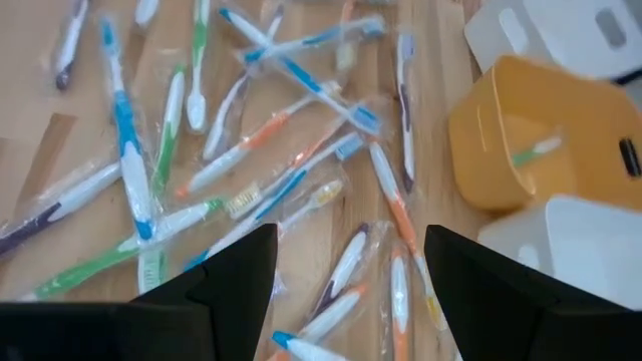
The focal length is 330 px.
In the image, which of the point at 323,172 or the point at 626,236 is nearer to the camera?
the point at 323,172

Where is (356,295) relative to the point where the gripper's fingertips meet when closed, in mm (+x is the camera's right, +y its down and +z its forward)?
(17, 68, 141)

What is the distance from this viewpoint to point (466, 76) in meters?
0.398

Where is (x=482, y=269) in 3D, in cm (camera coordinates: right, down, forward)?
(3.7, 2.0, 7.4)

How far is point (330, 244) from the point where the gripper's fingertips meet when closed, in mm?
166

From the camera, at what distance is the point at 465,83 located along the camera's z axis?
393mm

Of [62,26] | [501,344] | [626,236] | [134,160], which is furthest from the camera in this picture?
[626,236]

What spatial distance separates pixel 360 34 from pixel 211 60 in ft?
0.535

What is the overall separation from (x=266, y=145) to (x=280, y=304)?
0.420 feet

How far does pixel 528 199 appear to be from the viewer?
26.6 centimetres

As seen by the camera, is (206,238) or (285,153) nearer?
(206,238)

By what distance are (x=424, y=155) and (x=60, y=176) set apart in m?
0.309

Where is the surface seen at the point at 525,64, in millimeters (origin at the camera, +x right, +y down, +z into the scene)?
(198, -114, 314)

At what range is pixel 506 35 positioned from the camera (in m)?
0.366

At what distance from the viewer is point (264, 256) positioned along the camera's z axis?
89 mm

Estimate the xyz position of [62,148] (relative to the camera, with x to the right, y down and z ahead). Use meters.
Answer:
(-0.183, -0.024, 0.228)

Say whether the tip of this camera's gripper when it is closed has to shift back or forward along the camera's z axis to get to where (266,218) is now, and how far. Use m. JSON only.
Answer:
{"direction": "forward", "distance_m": 0.146}

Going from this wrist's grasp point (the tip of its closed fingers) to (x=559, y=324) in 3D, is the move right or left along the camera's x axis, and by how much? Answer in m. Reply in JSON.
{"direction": "right", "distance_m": 0.029}

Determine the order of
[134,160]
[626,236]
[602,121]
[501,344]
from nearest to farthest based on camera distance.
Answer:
[501,344]
[134,160]
[626,236]
[602,121]

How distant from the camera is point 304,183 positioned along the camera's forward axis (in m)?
0.276

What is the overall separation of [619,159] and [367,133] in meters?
0.291

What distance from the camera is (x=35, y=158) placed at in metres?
0.221

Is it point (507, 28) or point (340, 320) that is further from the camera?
point (507, 28)

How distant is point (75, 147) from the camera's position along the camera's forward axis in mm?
231

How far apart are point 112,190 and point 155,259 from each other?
0.061 metres

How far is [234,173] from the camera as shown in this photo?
0.260 metres

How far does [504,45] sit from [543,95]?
0.238 feet
